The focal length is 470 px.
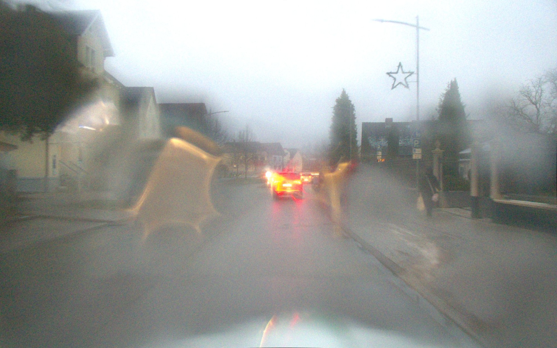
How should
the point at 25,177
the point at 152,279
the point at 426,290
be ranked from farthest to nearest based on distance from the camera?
the point at 25,177, the point at 152,279, the point at 426,290

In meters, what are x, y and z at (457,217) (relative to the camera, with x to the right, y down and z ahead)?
(6.01, 1.53, 16.10)

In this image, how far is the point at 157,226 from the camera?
14.1 metres

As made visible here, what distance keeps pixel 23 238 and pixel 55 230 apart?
64.0 inches

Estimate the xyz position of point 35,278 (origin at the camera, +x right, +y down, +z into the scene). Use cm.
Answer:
(-371, 154, 702)

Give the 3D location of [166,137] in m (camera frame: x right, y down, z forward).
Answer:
(-15.96, -4.48, 64.29)

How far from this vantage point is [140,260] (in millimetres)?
8276

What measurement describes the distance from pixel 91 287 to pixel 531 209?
10523 mm

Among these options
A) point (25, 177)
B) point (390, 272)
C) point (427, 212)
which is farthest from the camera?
point (25, 177)

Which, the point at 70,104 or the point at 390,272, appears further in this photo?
the point at 70,104

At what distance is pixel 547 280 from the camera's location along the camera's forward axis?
20.7 ft

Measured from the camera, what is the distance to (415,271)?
24.2 feet

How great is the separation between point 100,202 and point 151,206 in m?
2.34

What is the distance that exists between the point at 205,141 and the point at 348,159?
17.6m

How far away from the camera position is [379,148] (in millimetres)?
31629

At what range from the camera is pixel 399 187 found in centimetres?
2712

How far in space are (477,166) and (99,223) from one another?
12.8 meters

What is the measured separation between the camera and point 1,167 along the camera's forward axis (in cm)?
2365

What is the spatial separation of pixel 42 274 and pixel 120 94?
3680cm

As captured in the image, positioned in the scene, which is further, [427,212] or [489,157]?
[427,212]

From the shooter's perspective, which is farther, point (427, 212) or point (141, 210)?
point (141, 210)

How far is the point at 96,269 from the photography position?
761 centimetres

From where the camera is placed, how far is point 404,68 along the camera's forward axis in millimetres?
21839
